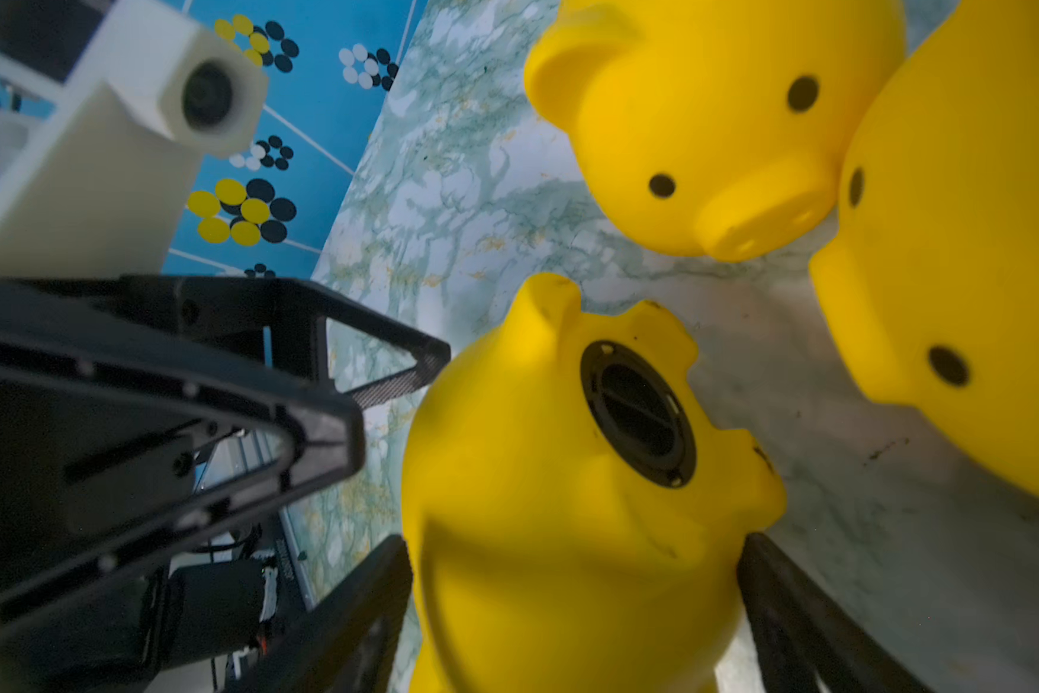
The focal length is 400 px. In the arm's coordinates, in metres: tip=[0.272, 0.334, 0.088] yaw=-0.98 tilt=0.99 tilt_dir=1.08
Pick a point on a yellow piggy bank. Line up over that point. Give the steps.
Yellow piggy bank: pixel (962, 272)
Where the gripper would land: (566, 556)
Offset right in the picture ≈ 0.081 m
Offset up in the picture ≈ 0.046 m
Picture right, in the arm's axes = (cos(yaw), sin(yaw)) = (cos(-0.98), sin(-0.98)) = (0.557, -0.830)
Picture up, in the arm's axes = (-sin(yaw), cos(yaw)) = (0.830, 0.557)
Move = offset right × picture right + offset up × picture up = 0.081 × (0.557, -0.830) + 0.046 × (0.830, 0.557) = (0.083, -0.042) m
New position = tip + move = (0.272, 0.334) + (0.083, -0.042) = (0.355, 0.292) m
Length of the move = √(0.083² + (-0.042)²) = 0.093 m
Lined up before moving (within 0.02 m)? 0.093 ≥ 0.02, so no
